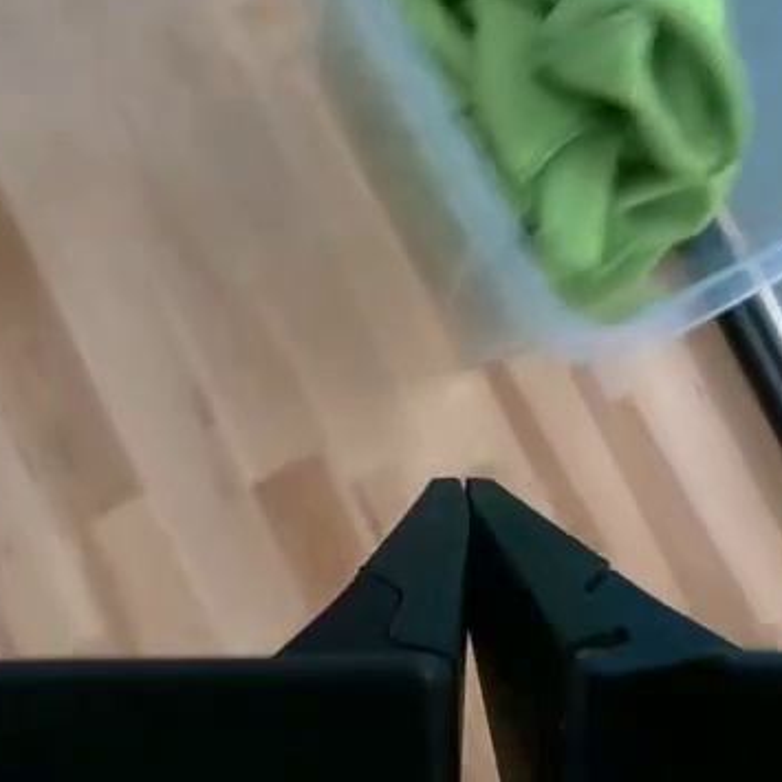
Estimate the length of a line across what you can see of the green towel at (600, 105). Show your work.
Physical size ≈ 9.7 cm
Edge pixels: (497, 161), (728, 37)
Size in the image = √((728 - 497)² + (161 - 37)²) = 262 px
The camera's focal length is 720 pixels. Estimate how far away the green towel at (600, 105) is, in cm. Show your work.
Depth = focal length · physical size / size in the image = 720 · 9.7 / 262 = 26.7 cm
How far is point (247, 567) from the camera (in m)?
0.347
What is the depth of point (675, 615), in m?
0.065
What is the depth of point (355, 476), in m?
0.363
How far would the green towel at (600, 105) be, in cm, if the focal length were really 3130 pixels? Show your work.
Depth = focal length · physical size / size in the image = 3130 · 9.7 / 262 = 115.9 cm
